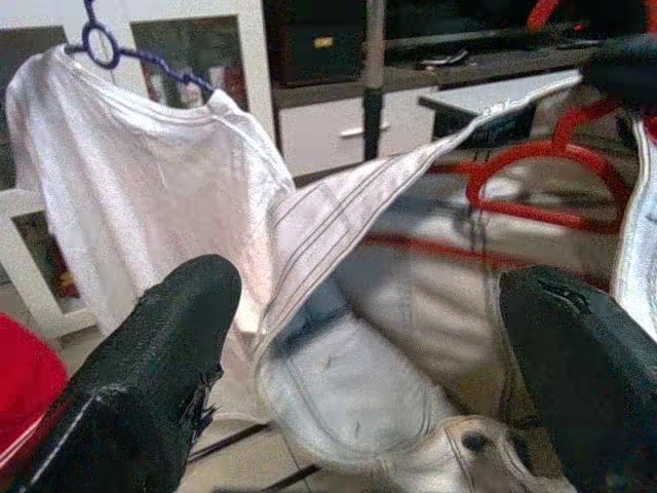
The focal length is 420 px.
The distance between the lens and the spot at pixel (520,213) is 22.9 cm.
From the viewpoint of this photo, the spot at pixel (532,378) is 8.7 cm away.
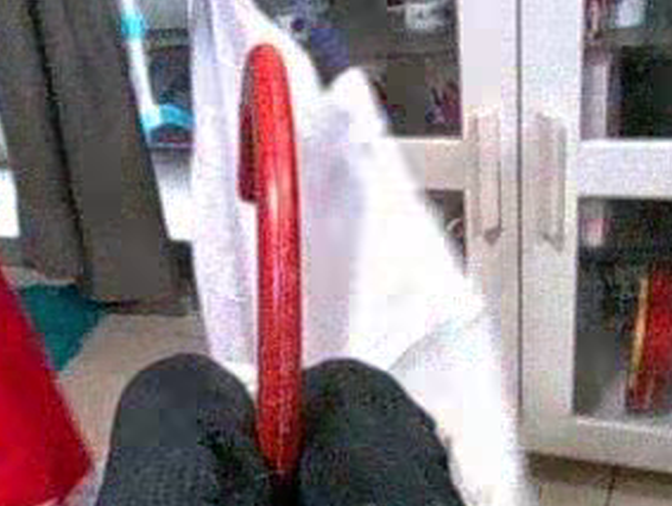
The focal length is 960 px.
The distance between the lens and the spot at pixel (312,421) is 8.3 cm.
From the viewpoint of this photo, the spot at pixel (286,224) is 8.4 cm away.
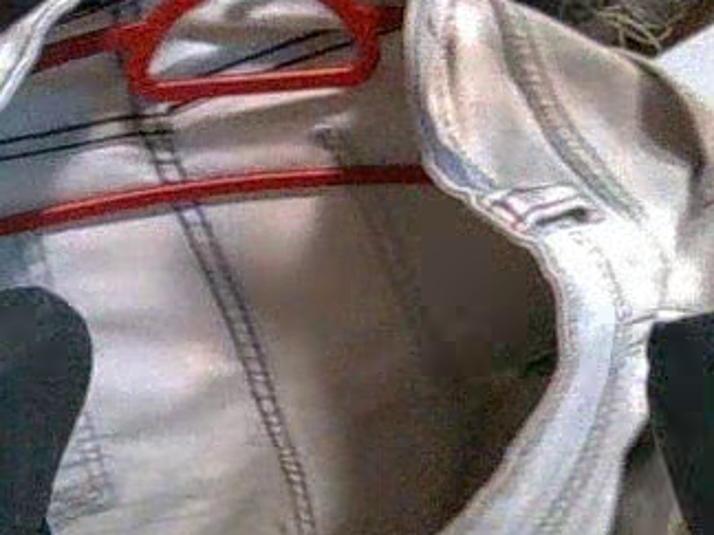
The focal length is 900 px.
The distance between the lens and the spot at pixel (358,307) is 29.3 cm.
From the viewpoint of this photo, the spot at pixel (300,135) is 26.8 cm away.
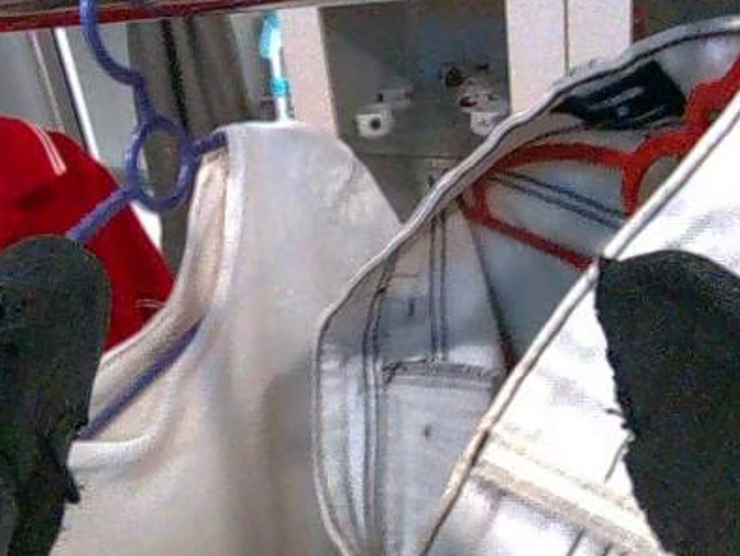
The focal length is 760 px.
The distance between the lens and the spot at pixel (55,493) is 7.8 cm.
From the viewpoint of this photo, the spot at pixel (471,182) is 26.9 cm away.
